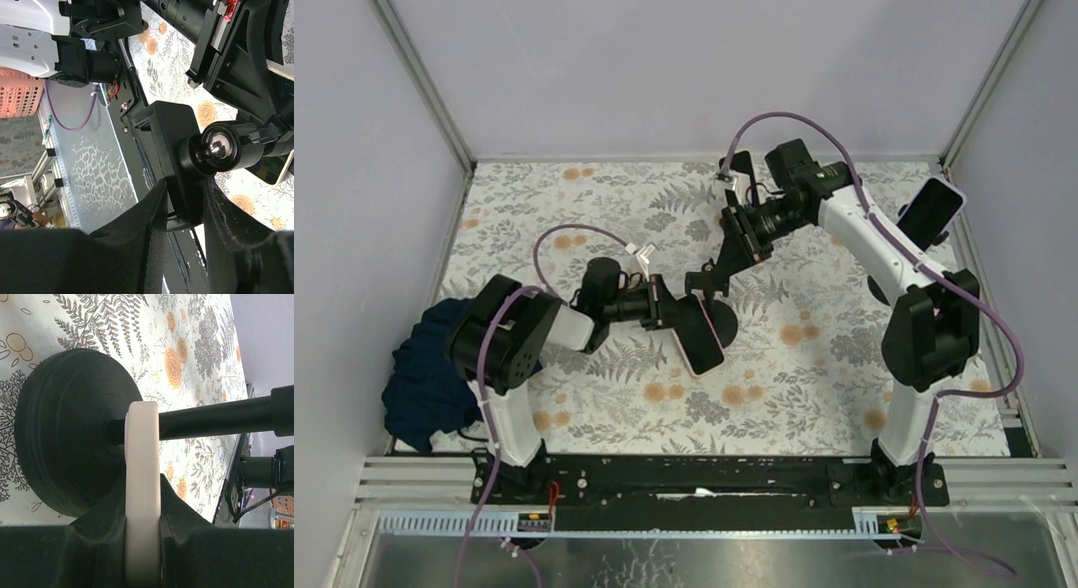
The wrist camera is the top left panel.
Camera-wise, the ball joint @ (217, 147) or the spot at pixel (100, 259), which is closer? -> The spot at pixel (100, 259).
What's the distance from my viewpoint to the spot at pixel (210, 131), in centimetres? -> 13 centimetres.
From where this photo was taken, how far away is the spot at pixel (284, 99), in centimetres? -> 16 centimetres.
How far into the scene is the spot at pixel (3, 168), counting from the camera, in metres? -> 2.11 metres.
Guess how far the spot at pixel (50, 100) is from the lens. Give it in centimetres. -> 92 centimetres.
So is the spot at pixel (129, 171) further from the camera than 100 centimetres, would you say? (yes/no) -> No.
